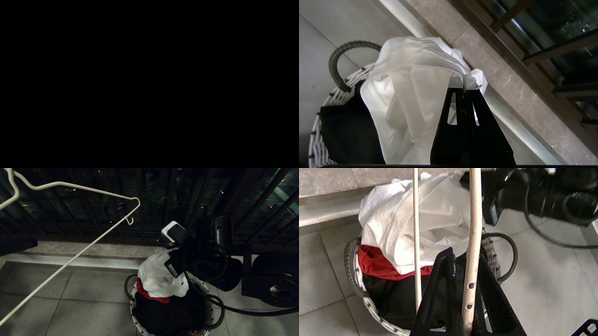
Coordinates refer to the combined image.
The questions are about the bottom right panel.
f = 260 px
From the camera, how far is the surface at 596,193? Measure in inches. Somewhere near 13.5 inches.
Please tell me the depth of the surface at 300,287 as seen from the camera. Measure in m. Depth: 0.770 meters.
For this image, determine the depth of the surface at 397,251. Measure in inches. 20.2 inches.
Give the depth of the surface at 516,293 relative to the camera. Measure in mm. Roughly 1216 millimeters.
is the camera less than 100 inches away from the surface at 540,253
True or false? true
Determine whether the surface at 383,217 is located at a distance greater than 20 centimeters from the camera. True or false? true
